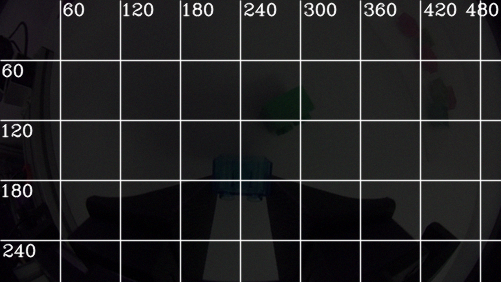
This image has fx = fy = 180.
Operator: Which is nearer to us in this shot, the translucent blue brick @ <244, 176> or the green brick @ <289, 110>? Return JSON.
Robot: {"answer": "translucent blue brick"}
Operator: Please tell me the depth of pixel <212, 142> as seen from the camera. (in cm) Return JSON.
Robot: {"answer_cm": 14.4}
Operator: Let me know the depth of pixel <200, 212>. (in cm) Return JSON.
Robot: {"answer_cm": 7.2}
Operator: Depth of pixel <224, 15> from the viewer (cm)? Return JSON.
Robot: {"answer_cm": 15.5}
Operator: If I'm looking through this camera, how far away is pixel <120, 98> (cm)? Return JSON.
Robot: {"answer_cm": 14.8}
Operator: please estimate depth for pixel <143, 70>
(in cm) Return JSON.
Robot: {"answer_cm": 15.0}
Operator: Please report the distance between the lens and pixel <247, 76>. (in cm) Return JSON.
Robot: {"answer_cm": 14.8}
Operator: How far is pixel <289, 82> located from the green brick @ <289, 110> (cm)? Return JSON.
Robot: {"answer_cm": 4.6}
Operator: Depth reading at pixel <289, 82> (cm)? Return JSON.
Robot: {"answer_cm": 14.8}
